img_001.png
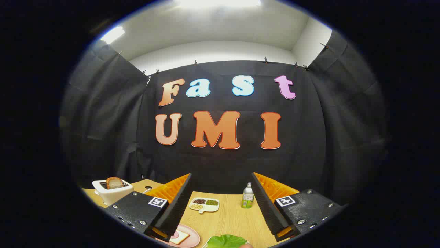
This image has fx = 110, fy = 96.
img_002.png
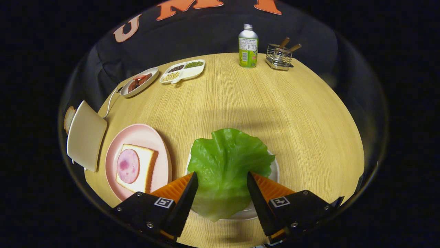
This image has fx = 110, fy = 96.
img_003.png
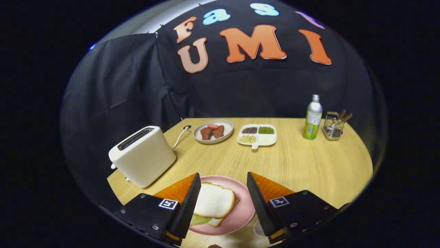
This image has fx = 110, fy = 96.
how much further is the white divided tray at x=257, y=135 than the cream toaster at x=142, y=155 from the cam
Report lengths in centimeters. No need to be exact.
19cm
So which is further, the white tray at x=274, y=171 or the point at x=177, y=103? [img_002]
the point at x=177, y=103
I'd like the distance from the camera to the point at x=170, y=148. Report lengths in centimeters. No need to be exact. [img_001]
92cm
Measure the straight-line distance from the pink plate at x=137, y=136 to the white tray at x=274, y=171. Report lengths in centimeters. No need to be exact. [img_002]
27cm
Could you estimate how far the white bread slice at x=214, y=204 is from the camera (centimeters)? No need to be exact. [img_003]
19cm
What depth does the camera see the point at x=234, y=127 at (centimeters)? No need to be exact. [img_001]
85cm
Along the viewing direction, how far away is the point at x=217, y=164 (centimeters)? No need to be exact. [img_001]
82cm
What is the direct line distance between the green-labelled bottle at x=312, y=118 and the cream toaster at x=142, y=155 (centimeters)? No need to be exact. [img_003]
57cm
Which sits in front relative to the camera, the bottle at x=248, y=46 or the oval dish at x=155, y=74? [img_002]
the bottle
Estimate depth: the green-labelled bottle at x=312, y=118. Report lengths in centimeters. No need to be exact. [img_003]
31cm
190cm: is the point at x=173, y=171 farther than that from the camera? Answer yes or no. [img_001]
no
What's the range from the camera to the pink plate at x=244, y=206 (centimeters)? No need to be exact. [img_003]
19cm
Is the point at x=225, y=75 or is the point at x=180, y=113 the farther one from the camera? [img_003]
the point at x=180, y=113
